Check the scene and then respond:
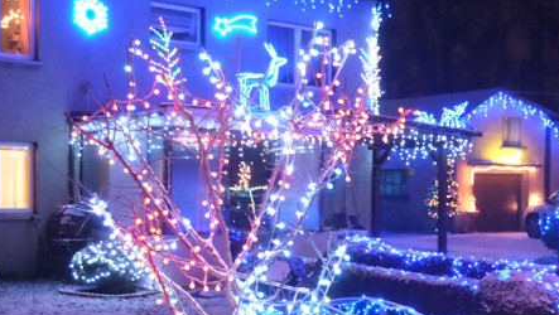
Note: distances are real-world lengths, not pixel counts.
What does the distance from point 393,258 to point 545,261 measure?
6147mm

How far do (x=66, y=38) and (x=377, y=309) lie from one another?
799 centimetres

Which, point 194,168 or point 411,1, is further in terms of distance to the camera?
point 411,1

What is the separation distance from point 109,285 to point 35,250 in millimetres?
2343

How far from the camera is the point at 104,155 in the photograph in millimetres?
14783

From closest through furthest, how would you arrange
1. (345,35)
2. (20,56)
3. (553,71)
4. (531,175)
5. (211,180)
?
(211,180)
(20,56)
(345,35)
(531,175)
(553,71)

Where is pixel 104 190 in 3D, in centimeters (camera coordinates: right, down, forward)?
(-298, 58, 1485)

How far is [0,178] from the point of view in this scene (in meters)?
15.0

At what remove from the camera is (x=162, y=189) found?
6.13 metres

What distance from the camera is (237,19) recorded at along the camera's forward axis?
669 inches

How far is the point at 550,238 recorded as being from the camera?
60.3 ft

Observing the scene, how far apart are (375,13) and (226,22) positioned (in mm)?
4019

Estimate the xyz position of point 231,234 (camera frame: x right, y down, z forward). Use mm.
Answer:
(-730, 1193, 13167)

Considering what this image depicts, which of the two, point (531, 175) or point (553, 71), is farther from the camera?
point (553, 71)

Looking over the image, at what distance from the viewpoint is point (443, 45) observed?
42411 mm

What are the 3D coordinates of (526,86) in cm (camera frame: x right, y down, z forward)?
(1186, -344, 4044)

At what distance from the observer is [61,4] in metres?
15.2

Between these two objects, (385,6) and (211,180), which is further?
(385,6)

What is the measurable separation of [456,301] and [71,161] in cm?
777

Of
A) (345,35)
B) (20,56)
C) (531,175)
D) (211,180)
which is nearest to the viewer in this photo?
(211,180)

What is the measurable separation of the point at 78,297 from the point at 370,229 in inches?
310

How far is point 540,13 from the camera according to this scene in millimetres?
40715

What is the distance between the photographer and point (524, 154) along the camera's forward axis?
2764cm
